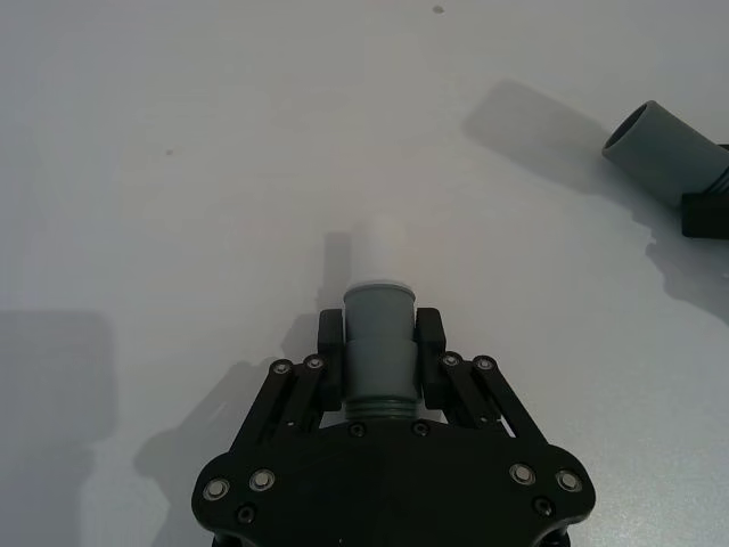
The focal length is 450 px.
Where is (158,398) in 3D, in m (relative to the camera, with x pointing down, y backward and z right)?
(0.039, -0.140, -0.064)

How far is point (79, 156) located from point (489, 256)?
0.159m

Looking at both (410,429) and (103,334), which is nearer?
(410,429)

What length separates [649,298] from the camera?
18.1 centimetres

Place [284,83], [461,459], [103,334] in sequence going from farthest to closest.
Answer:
[284,83], [103,334], [461,459]

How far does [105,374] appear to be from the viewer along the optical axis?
0.139m

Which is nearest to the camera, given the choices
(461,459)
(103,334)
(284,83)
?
(461,459)

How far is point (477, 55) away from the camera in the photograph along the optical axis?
0.218 meters

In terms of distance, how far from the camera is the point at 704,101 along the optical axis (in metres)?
0.230

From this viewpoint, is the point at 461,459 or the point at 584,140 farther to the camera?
the point at 584,140

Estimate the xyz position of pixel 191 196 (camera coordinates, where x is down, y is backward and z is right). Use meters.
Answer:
(-0.029, -0.165, -0.063)

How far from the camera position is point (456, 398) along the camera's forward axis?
0.131 meters

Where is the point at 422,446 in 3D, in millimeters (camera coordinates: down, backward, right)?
(38, -101, 13)

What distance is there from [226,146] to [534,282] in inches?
5.21

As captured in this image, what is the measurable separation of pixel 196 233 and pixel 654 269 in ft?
0.605

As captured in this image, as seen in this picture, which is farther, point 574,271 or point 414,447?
point 574,271

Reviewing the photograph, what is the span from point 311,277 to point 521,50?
0.162 meters

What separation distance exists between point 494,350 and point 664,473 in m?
0.071

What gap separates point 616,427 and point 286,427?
4.62 inches

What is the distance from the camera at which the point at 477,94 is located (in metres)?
0.209

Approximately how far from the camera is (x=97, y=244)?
0.501 ft

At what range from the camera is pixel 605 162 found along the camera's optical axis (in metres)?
0.201

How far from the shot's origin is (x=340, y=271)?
0.542 feet
